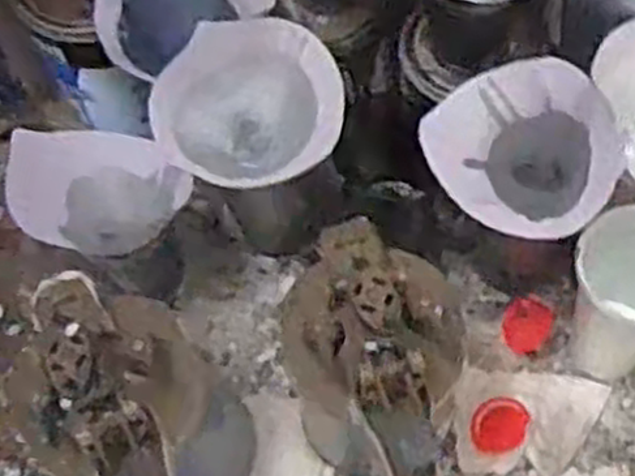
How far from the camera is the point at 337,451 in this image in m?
0.697

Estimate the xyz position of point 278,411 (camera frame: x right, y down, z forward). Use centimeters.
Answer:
(-2.6, 12.7, 70.6)

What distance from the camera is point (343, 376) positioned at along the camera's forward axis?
56.8cm

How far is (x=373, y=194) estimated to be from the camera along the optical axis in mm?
720

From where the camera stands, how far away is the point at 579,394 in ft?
2.303

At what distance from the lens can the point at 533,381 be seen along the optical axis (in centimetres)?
71.3

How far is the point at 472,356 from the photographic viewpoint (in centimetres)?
73.0

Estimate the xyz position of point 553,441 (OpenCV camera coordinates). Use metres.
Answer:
(0.172, 0.148, 0.680)

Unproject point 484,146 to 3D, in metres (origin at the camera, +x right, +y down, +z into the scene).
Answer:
(0.114, -0.059, 0.653)

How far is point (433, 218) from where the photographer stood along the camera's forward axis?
752 mm

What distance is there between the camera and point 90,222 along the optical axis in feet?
2.415

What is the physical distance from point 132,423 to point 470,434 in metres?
0.255

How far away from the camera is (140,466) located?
21.73 inches

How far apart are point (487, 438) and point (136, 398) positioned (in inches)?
10.30
